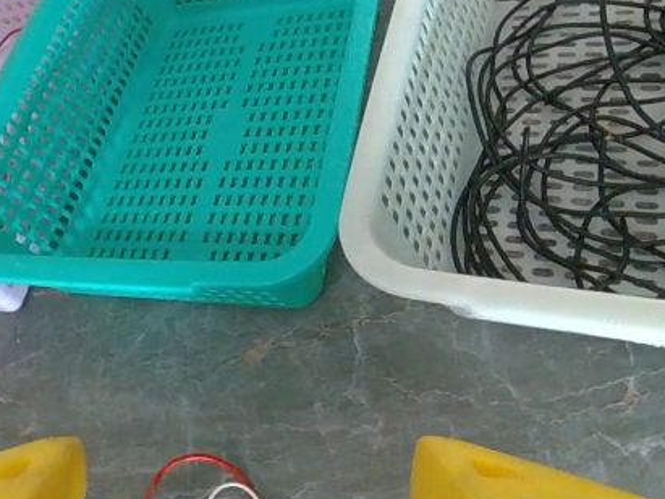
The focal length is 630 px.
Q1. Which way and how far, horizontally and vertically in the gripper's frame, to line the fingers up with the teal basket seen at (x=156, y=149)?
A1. left 0.072 metres and down 0.089 metres

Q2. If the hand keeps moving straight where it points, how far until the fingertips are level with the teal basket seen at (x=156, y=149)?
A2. 0.406 metres

